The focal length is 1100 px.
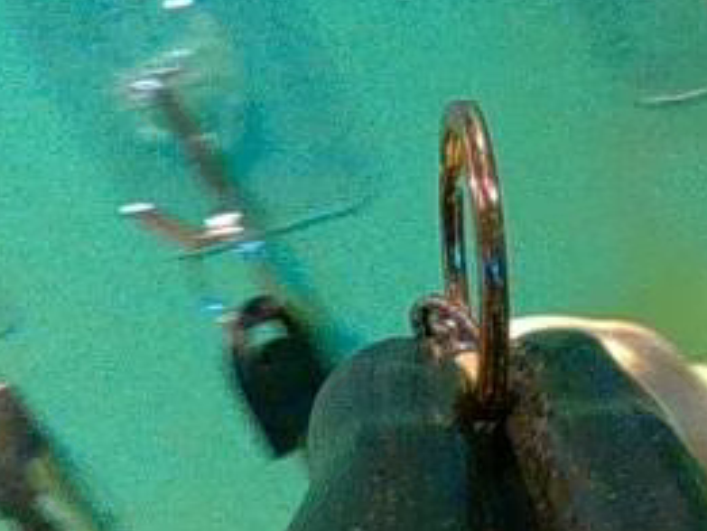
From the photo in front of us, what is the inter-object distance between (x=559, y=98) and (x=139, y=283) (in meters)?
0.097

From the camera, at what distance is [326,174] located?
169 mm

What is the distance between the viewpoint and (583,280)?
15.2cm

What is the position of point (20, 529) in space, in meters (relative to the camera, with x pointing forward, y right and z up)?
(0.260, -0.079, -0.063)

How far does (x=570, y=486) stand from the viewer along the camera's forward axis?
73 mm

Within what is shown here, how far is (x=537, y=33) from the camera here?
5.41 inches

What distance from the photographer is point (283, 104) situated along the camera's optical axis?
0.166 m

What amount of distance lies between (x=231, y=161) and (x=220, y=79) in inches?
0.55

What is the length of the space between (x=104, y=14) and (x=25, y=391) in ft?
0.358

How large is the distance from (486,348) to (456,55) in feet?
0.214

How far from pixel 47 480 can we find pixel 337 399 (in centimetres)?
19.7

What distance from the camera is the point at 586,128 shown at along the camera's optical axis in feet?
0.460

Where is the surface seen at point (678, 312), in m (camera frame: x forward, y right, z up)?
(0.147, 0.044, -0.006)

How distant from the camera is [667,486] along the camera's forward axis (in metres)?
0.072

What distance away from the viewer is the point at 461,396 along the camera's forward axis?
0.295 feet

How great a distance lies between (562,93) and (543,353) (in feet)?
0.176

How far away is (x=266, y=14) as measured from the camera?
0.159 metres

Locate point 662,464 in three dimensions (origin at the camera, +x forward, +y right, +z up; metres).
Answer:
(0.074, 0.021, -0.014)
